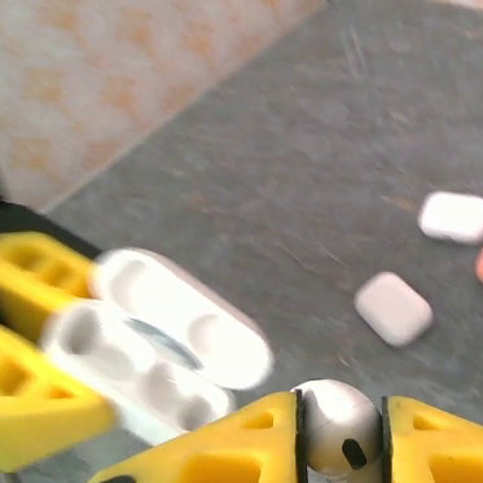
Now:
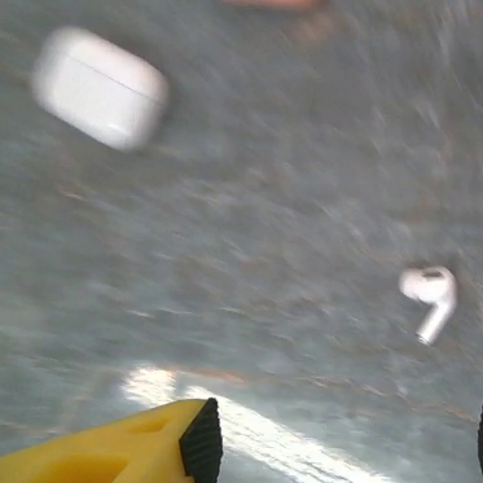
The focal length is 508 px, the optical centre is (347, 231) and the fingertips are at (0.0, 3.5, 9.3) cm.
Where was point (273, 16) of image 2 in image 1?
out of view
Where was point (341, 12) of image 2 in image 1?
out of view
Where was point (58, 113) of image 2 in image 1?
[361, 311]
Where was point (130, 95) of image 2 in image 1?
[413, 315]
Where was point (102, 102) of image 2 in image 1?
[394, 314]
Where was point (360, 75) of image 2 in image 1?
out of view
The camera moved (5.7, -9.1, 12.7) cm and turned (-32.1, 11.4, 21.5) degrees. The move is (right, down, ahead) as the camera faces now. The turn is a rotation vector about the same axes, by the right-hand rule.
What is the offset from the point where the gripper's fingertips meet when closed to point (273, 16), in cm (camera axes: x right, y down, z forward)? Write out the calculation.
Match in image 1: out of view, so can't triangulate
Estimated depth ≈ 24.0 cm
Right of the camera = (x − centre x) × depth ÷ focal length = (273 − 347) × 24.0 ÷ 508 = -3.5 cm
Down from the camera = (y − centre y) × depth ÷ focal length = (16 − 231) × 24.0 ÷ 508 = -10.2 cm
From the fingertips = (right, down, depth) − fingertips = (-3.5, -10.2, 24.0) − (0.0, 3.5, 9.3) = (-3.5, -13.7, 14.7) cm
Between the fingers? no
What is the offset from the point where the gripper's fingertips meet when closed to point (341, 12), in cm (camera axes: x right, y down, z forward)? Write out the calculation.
Match in image 1: out of view, so can't triangulate
Estimated depth ≈ 23.3 cm
Right of the camera = (x − centre x) × depth ÷ focal length = (341 − 347) × 23.3 ÷ 508 = -0.3 cm
Down from the camera = (y − centre y) × depth ÷ focal length = (12 − 231) × 23.3 ÷ 508 = -10.0 cm
From the fingertips = (right, down, depth) − fingertips = (-0.3, -10.0, 23.3) − (0.0, 3.5, 9.3) = (-0.3, -13.5, 14.0) cm
Between the fingers? no
